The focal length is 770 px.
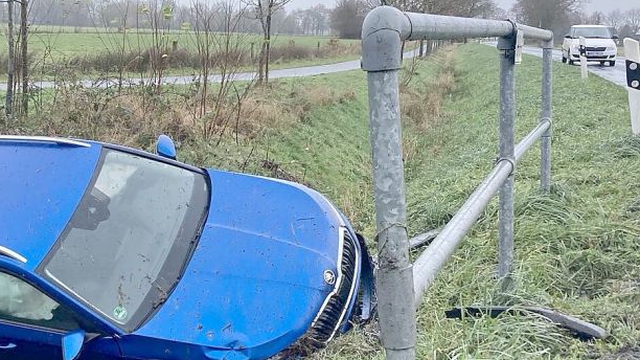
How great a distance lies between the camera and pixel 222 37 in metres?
10.2

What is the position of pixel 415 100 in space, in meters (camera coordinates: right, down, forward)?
(2.23, -1.85, 18.22)

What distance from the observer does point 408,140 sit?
13607mm

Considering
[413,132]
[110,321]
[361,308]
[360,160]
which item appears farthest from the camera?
[413,132]

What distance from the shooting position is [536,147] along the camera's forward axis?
8514 mm

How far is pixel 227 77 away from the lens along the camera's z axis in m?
11.0

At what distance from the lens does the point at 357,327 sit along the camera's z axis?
14.9ft

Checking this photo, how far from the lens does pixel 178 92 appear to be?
10.9 metres

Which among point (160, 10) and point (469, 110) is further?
point (469, 110)

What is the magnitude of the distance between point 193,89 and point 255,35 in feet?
3.87

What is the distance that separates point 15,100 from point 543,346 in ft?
26.6

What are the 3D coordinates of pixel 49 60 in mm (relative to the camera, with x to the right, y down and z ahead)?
(-3522, -1561, 9909)

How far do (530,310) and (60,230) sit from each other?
269 cm

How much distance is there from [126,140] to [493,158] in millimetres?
4265

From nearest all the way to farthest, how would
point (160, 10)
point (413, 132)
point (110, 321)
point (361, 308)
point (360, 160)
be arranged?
1. point (110, 321)
2. point (361, 308)
3. point (160, 10)
4. point (360, 160)
5. point (413, 132)

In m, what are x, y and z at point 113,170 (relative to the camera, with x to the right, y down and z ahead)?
(-1.40, -0.07, 5.17)

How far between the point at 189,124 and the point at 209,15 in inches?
57.4

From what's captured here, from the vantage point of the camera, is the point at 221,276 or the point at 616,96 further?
the point at 616,96

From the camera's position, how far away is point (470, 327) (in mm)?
3208

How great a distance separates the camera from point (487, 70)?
25667mm

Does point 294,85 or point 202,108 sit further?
point 294,85

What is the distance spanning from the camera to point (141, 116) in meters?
9.86

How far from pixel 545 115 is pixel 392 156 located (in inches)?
139
